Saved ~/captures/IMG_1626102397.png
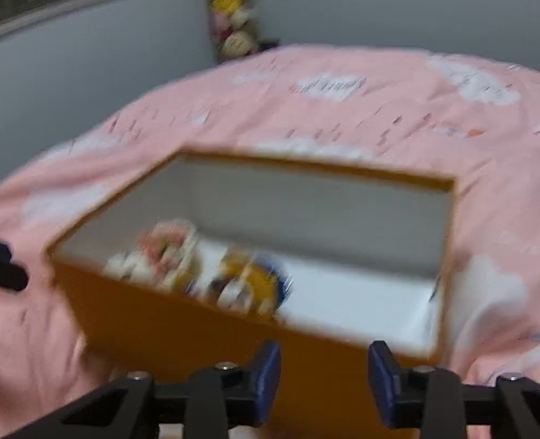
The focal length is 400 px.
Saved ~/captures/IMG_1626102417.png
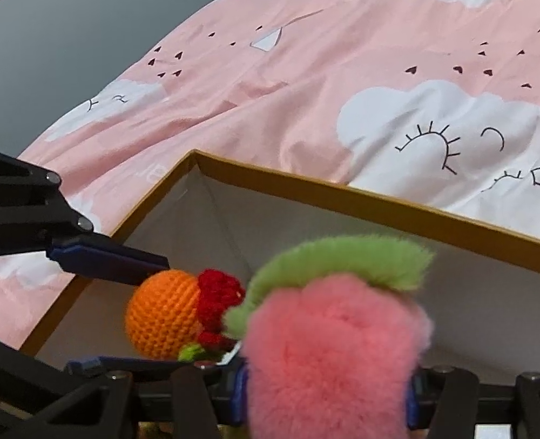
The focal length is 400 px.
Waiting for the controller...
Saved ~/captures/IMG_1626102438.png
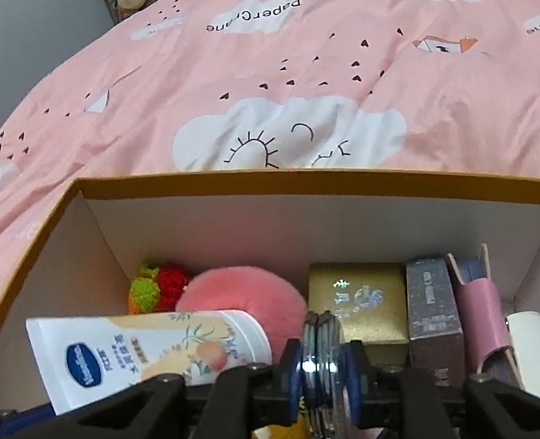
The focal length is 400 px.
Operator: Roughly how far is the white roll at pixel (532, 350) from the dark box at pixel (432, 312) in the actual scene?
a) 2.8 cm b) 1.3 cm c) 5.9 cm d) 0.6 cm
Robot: c
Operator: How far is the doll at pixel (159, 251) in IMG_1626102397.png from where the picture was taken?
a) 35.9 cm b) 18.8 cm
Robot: a
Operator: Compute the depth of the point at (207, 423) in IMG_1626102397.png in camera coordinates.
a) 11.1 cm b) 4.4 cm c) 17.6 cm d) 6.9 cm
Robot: d
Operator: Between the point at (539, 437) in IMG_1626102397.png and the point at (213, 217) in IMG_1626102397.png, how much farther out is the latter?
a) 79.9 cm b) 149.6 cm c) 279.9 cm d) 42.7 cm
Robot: d
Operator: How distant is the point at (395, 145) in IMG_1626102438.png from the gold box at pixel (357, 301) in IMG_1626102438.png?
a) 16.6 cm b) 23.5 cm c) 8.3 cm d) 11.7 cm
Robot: a
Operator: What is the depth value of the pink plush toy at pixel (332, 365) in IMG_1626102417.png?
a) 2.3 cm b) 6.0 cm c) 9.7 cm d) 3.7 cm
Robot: c
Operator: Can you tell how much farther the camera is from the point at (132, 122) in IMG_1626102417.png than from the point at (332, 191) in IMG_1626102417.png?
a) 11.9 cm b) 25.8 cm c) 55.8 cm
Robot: b
